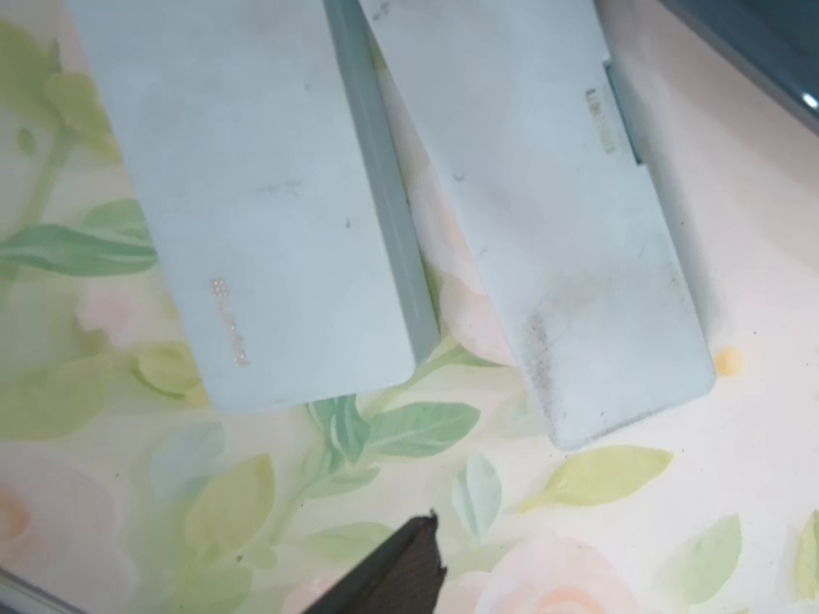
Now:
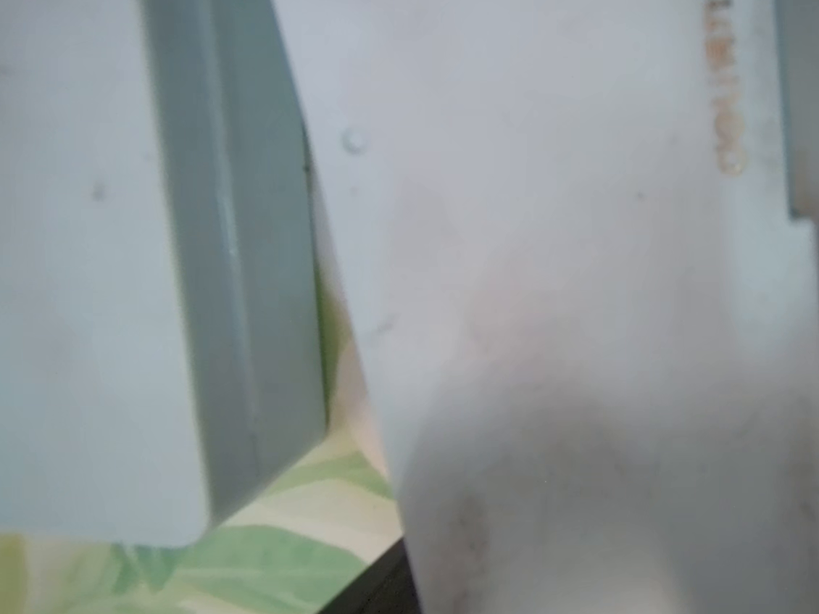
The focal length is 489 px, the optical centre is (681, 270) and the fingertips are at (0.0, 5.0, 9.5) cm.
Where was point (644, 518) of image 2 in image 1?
[610, 305]
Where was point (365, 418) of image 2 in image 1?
[460, 323]
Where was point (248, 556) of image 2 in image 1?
[406, 424]
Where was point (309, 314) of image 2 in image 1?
[422, 274]
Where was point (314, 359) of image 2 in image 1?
[428, 297]
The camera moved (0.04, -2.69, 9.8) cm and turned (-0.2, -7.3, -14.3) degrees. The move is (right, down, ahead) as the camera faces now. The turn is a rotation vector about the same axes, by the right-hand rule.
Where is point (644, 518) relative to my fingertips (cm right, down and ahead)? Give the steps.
Same point in image 1: (610, 305)
Lens distortion: small
With the camera's turn undone = (610, 305) rotated by (0.2, 7.3, 14.3) degrees = (666, 292)
Parallax in y = 292 - 518 = -226 px
Pixels from centre = 292 - 270 = 22 px
Depth = (focal length * move down - pixels from centre * move ahead) / parallax = (489 * (-2.69) - 22 * 9.8) / (-226) = (-1315.41 - 215.6) / (-226) = -1531.01 / (-226) = 6.8 cm
Right of the camera ~ -0.5 cm
Down from the camera ~ 3.2 cm
From the fingertips = (right, down, depth) - fingertips = (-0.5, 3.2, 6.8) - (0.0, 5.0, 9.5) = (-0.5, -1.8, -2.7) cm
Between the fingers? no
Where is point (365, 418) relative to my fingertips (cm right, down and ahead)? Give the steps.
Same point in image 1: (460, 323)
Lens distortion: small
With the camera's turn undone = (460, 323) rotated by (0.2, 7.3, 14.3) degrees = (525, 273)
Parallax in x = 525 - 365 = 160 px
Pixels from centre = 525 - 681 = -156 px
Depth = (focal length * move right - pixels from centre * move ahead) / parallax = (489 * 0.04 - (-156) * 9.8) / 160 = (19.56 - (-1528.8)) / 160 = 1548.36 / 160 = 9.7 cm
Right of the camera = (x - centre x) * depth / focal length = (365 - 681) * 9.7 / 489 = -6.3 cm
Down from the camera = (y - centre y) * depth / focal length = (418 - 270) * 9.7 / 489 = 2.9 cm
From the fingertips = (right, down, depth) - fingertips = (-6.3, 2.9, 9.7) - (0.0, 5.0, 9.5) = (-6.3, -2.1, 0.2) cm
Between the fingers? no
